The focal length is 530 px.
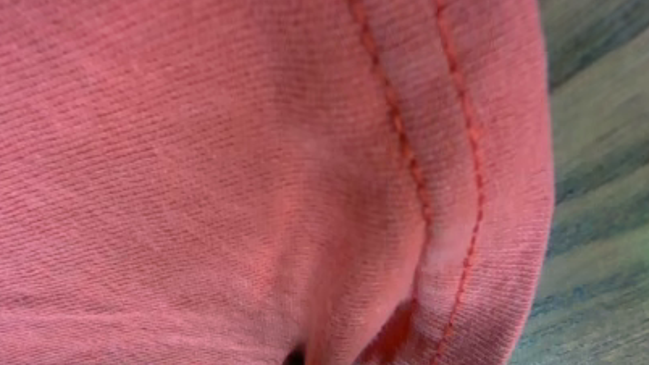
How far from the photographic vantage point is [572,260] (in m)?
0.075

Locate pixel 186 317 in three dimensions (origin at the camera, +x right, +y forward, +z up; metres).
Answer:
(-0.022, 0.082, -0.021)

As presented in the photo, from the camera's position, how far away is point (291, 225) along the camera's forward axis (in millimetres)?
70

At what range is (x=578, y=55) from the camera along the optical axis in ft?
0.168

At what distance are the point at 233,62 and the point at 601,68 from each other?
0.037 meters

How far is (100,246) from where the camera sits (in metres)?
0.069

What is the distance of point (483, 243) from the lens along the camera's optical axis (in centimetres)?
6.9

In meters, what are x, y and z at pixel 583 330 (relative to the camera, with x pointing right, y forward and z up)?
(0.045, 0.089, -0.025)

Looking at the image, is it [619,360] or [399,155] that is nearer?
[399,155]

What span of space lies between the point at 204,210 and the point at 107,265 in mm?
18

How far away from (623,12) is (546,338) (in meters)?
0.062

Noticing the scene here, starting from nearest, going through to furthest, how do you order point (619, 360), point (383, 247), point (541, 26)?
point (541, 26), point (383, 247), point (619, 360)

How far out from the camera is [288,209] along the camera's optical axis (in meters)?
0.067

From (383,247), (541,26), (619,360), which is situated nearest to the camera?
(541,26)

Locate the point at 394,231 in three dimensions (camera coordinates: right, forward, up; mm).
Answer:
(9, 68, -6)

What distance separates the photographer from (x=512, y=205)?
0.065 m

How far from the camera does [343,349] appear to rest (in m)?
0.082

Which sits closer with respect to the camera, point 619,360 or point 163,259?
point 163,259

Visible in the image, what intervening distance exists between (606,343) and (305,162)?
69 mm

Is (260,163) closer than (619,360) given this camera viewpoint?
Yes

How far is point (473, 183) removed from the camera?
62 millimetres
